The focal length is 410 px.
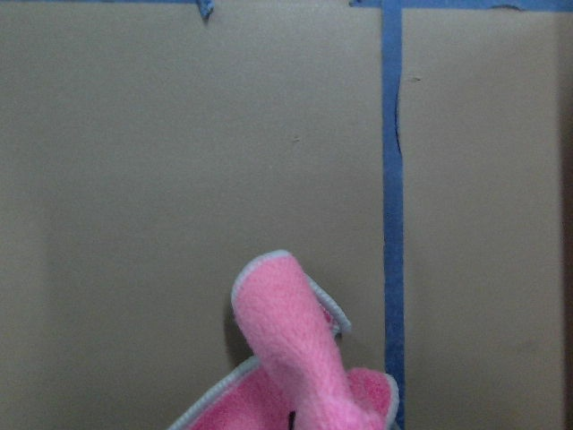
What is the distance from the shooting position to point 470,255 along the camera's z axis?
200 mm

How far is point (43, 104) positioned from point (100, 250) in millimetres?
68

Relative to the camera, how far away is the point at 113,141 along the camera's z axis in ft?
0.601

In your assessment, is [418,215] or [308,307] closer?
[308,307]

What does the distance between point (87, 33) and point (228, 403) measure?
17.6 cm

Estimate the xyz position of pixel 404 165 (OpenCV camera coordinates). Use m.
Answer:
(0.055, -0.023, 0.197)

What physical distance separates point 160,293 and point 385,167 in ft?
0.393

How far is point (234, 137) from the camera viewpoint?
0.188 meters

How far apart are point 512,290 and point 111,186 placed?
0.643 ft

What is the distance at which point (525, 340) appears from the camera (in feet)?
0.675

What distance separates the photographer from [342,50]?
0.627ft

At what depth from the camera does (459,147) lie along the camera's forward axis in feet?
0.649

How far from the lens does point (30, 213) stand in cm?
18.1

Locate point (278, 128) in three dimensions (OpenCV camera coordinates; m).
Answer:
(-0.004, -0.039, 0.189)

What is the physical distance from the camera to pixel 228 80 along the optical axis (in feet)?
0.612

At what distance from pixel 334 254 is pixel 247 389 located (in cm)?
7.3

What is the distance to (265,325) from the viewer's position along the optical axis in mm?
160

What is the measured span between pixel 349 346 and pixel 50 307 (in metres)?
0.138

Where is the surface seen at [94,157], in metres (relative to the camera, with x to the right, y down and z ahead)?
(-0.085, -0.025, 0.183)

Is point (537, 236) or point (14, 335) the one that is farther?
point (537, 236)
